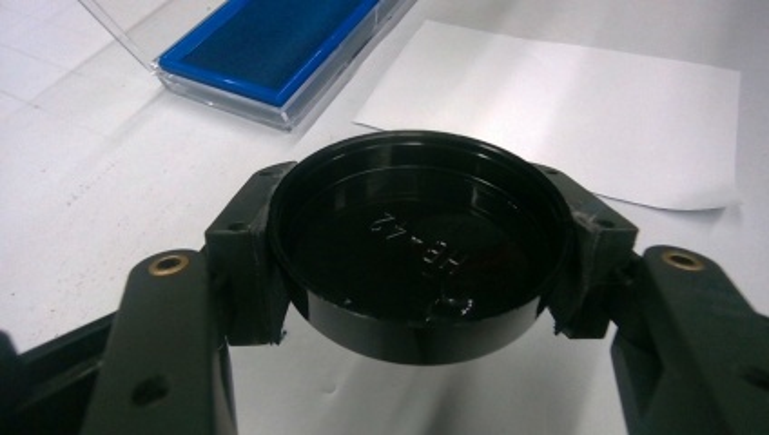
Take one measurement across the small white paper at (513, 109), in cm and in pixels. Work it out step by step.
Real size ≈ 15.1 cm
Edges: (377, 88), (737, 145)
Size in pixels = √((737 - 377)² + (145 - 88)²) = 364 px
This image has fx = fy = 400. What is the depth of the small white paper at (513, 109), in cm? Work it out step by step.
Distance from the camera = focal length · real size / size in pixels = 400 · 15.1 / 364 = 16.6 cm
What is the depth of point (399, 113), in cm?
18.3
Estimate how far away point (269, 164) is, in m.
0.18
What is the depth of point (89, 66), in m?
0.24
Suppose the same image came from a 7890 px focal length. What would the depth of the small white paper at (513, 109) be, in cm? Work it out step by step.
Distance from the camera = focal length · real size / size in pixels = 7890 · 15.1 / 364 = 327.3 cm
